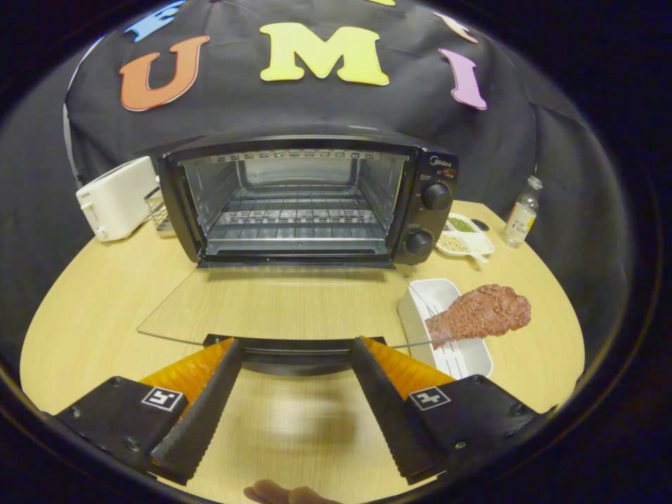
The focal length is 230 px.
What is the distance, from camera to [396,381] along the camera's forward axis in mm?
90

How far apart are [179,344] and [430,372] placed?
0.823ft

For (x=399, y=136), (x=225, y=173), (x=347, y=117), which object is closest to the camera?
(x=399, y=136)

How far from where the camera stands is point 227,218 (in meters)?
0.325

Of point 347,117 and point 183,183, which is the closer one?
point 183,183

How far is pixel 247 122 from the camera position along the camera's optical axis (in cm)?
45.5

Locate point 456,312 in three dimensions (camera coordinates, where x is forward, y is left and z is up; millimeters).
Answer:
(220, -140, -76)

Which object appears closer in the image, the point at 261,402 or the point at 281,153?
the point at 261,402

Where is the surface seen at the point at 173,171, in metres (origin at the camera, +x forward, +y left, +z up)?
(0.183, 0.172, 0.105)

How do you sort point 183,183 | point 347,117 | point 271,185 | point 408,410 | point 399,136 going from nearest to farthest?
1. point 408,410
2. point 183,183
3. point 399,136
4. point 271,185
5. point 347,117

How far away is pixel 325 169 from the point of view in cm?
42.9

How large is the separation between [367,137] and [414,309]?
21.1cm

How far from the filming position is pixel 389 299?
0.283 meters

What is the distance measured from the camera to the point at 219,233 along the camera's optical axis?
0.967 ft

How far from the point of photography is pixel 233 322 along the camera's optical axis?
231 millimetres

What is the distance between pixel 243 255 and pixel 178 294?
115 millimetres

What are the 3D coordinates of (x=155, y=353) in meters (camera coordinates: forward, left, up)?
(0.168, 0.200, -0.137)

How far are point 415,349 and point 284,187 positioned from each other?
0.394m

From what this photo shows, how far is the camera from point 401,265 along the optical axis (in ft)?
1.117

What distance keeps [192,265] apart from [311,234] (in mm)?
195

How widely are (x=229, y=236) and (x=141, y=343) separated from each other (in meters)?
0.215

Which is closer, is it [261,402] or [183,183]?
[261,402]

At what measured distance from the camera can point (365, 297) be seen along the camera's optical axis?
28.4 cm
